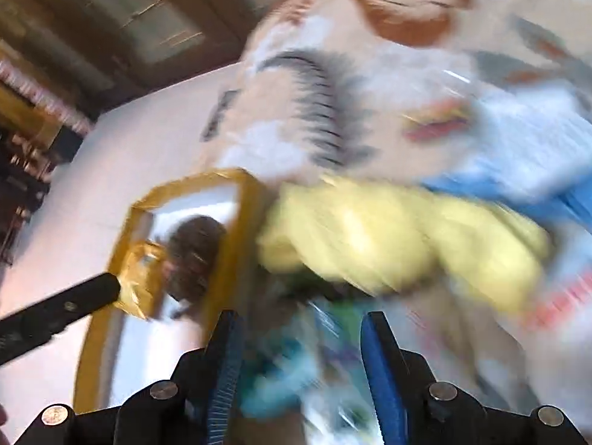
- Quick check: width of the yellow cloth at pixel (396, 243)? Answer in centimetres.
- 5.6cm
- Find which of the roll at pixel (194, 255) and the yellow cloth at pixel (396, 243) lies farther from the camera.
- the roll
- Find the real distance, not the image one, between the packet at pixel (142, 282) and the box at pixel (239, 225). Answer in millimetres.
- 131mm
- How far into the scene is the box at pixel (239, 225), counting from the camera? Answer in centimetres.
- 25.5cm
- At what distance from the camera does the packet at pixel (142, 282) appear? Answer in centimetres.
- 31.8cm
